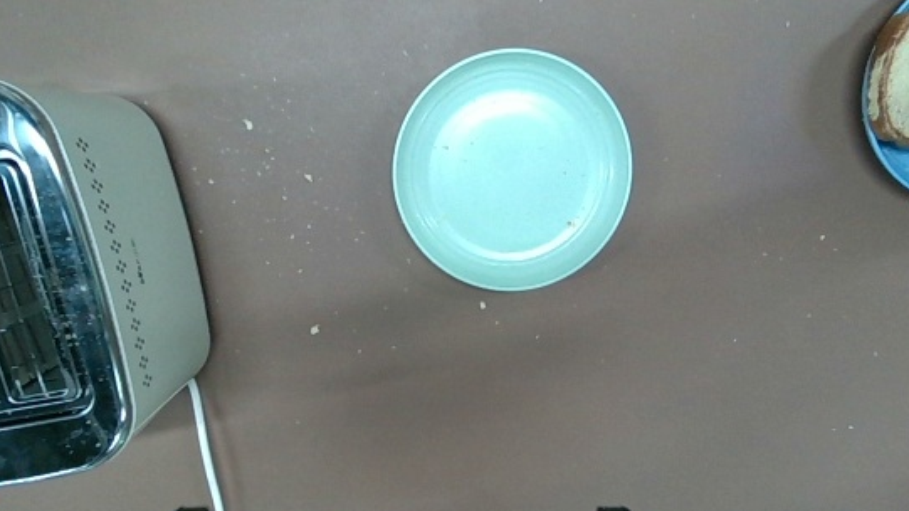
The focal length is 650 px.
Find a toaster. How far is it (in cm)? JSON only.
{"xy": [47, 192], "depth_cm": 37.7}
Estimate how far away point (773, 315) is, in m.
0.599
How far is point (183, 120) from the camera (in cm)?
54.5
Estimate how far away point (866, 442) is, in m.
0.628
